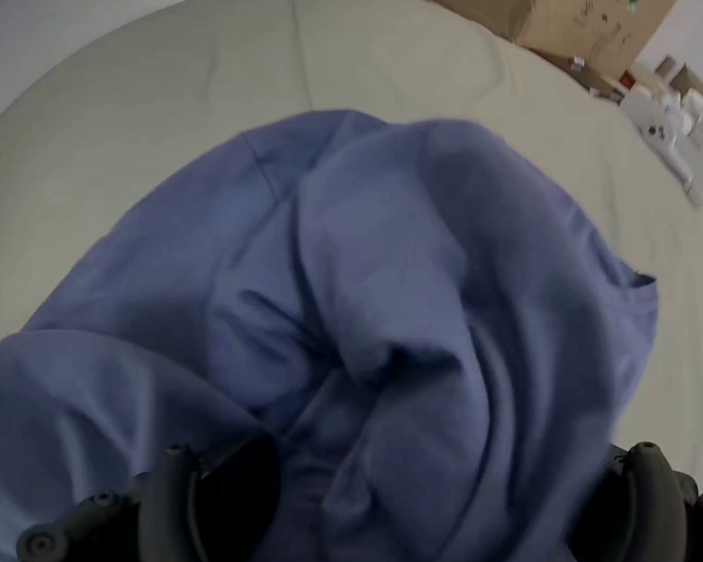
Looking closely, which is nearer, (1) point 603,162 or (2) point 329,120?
(2) point 329,120

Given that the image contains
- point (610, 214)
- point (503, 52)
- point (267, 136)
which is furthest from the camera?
point (503, 52)

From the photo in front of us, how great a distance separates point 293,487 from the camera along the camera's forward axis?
0.291 feet

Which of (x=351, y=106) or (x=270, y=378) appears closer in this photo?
(x=270, y=378)

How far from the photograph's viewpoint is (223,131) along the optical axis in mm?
186

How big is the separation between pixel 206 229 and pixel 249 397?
0.261 feet

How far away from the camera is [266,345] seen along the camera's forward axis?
104 millimetres

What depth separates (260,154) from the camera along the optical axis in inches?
5.88

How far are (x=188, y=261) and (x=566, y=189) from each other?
259 mm

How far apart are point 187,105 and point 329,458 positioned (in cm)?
26.8

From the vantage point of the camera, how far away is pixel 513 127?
0.221 meters

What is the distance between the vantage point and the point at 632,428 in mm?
110

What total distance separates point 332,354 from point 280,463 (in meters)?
0.045

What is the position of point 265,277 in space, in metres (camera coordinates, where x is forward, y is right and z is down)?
(0.108, -0.031, -0.002)

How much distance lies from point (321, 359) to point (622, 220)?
0.892 feet

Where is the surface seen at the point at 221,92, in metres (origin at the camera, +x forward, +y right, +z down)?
(0.211, -0.116, -0.157)

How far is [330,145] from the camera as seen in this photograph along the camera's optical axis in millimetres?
147

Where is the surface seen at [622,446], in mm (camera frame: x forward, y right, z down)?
(106, 153, 96)

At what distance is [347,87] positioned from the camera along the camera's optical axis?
0.219 m

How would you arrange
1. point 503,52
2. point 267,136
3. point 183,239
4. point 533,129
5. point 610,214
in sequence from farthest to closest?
point 503,52
point 533,129
point 610,214
point 267,136
point 183,239

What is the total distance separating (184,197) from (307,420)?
0.123m

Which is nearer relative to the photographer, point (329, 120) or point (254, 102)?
point (329, 120)

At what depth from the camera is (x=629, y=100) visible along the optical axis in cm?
33.3
